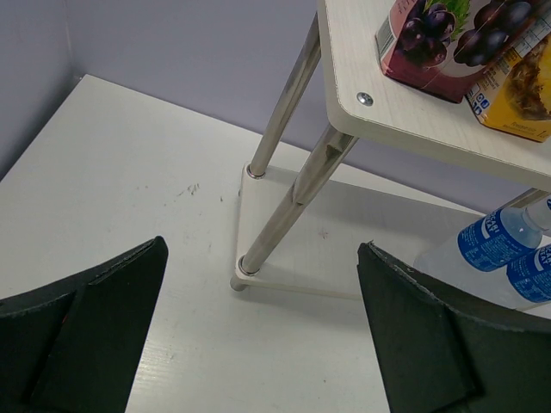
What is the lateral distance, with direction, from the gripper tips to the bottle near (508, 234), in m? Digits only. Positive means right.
0.281
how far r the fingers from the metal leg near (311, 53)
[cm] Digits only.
27.7
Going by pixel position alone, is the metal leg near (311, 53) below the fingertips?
no
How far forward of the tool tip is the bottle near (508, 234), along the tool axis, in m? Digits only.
0.150
